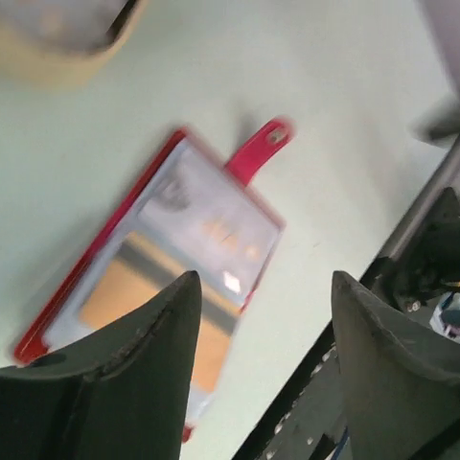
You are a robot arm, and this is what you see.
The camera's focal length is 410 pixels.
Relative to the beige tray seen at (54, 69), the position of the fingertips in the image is lower.
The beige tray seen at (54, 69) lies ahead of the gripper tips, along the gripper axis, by 9.2 cm.
